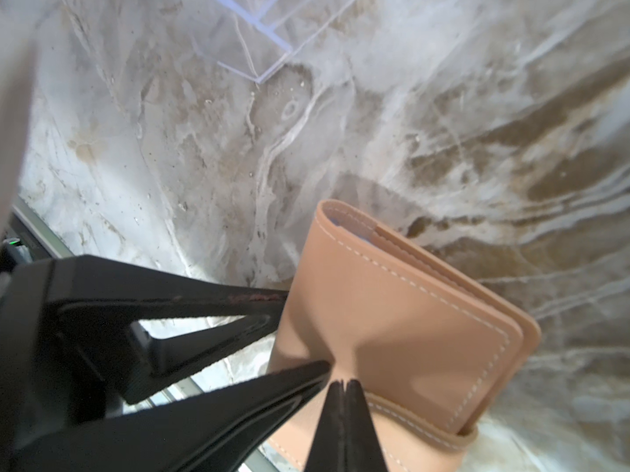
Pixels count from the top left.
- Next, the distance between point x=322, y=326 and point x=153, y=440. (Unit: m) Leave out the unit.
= 0.053
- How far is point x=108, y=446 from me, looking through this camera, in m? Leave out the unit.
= 0.071
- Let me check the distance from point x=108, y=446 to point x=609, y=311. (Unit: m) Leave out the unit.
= 0.125
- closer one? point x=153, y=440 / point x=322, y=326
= point x=153, y=440
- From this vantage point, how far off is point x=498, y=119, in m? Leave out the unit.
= 0.077
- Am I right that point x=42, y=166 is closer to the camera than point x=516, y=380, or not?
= no
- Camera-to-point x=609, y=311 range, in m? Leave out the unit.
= 0.071
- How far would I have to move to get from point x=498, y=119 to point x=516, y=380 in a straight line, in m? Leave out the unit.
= 0.076
